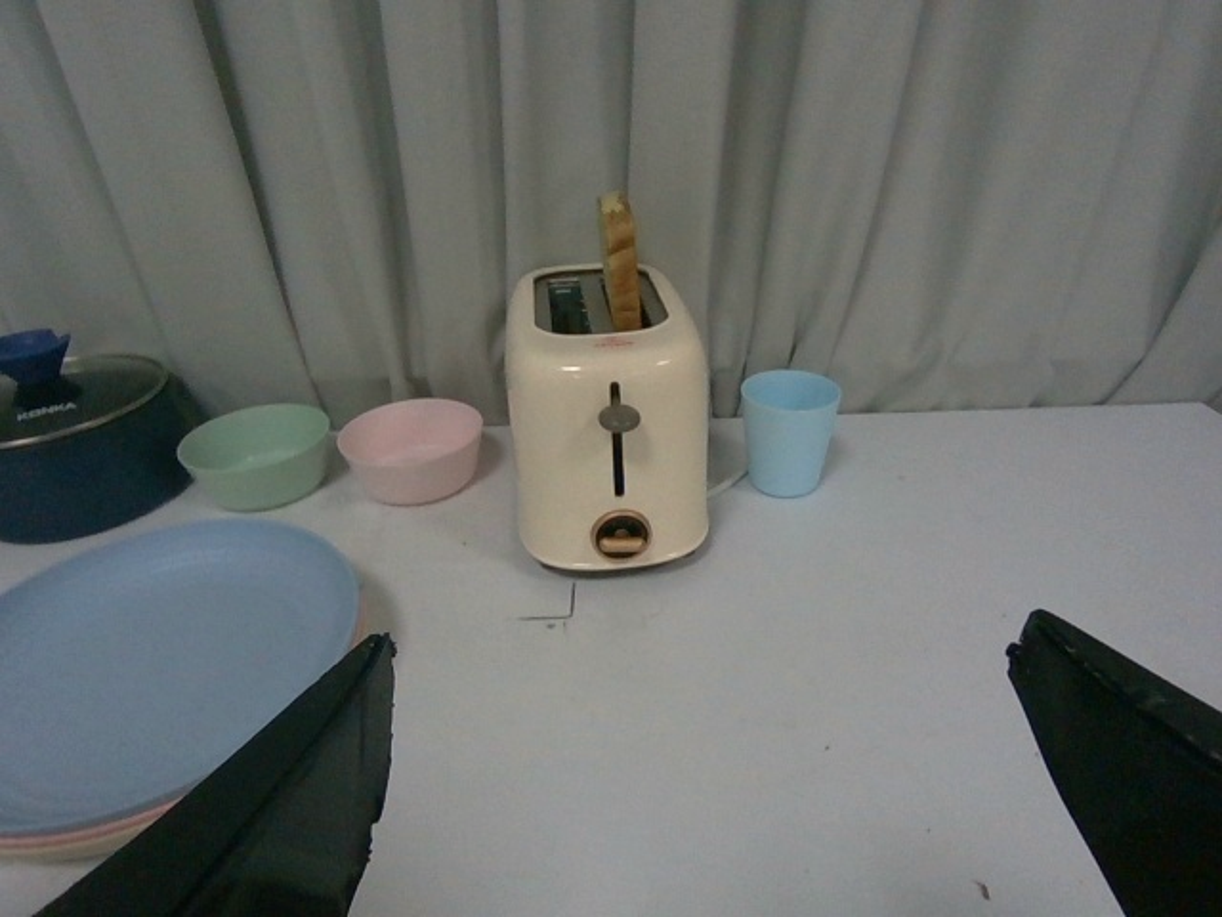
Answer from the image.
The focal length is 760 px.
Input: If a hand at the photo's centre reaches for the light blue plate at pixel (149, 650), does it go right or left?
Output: left
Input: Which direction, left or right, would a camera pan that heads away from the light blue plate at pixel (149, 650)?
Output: right
